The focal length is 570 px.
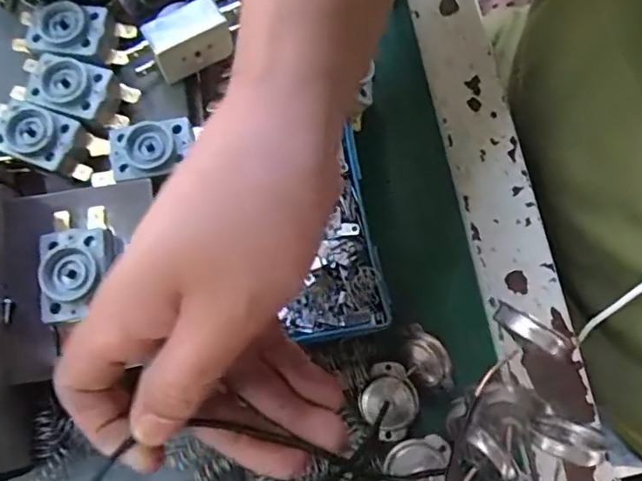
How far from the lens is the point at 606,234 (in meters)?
0.285

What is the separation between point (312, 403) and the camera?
7.90 inches

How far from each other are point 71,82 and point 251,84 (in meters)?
0.139

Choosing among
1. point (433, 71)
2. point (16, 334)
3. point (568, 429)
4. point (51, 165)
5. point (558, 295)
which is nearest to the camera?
point (568, 429)

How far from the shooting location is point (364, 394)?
0.269 m

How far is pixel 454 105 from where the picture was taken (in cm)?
31.4

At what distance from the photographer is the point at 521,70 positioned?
1.142 ft

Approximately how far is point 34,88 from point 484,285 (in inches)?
9.47

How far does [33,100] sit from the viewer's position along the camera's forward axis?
268 mm

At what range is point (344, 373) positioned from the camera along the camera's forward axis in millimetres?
268

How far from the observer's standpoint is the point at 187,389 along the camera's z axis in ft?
0.551

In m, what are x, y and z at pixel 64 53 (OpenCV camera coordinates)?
(-0.124, -0.090, 0.273)

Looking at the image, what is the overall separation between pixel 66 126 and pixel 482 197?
210 mm

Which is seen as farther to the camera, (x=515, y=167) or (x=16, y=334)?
(x=515, y=167)

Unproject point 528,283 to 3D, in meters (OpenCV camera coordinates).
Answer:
(0.106, 0.022, 0.291)

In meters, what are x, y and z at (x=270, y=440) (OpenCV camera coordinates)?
(-0.017, 0.069, 0.194)

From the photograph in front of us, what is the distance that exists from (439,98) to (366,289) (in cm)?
11.8

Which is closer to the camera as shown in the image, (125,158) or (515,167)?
(125,158)

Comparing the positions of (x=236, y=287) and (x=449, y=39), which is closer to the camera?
(x=236, y=287)

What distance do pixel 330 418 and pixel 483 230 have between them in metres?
0.146

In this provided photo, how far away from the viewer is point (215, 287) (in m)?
0.162

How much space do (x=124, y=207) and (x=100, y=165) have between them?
1.45 inches

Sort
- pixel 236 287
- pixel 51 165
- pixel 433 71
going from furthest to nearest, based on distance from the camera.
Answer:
pixel 433 71, pixel 51 165, pixel 236 287
